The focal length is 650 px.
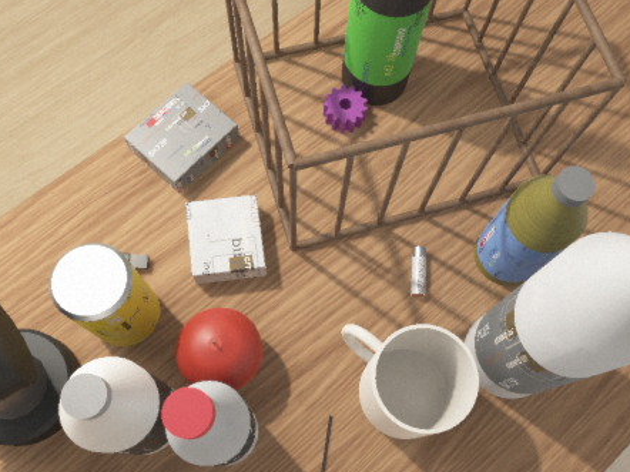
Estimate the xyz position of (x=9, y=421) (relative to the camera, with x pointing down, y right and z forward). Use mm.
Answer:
(161, -265, 567)

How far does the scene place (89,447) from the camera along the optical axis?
0.47 m

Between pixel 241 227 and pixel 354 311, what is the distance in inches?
5.50

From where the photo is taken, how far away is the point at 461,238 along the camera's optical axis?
2.213 feet

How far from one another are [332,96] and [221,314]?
0.27 metres

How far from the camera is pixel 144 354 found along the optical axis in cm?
62.5

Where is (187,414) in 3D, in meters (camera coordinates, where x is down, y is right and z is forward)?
(0.106, -0.076, 0.385)

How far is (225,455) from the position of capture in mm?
460

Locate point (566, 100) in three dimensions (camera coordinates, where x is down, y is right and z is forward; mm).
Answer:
(-107, 199, 508)

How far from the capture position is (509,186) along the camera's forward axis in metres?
0.69

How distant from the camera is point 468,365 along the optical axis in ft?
1.75

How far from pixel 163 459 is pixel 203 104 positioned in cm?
35.5

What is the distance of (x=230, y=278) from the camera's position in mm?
647

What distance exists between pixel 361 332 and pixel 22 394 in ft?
0.93

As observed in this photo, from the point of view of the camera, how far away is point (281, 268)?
0.66 metres

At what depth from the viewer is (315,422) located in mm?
607
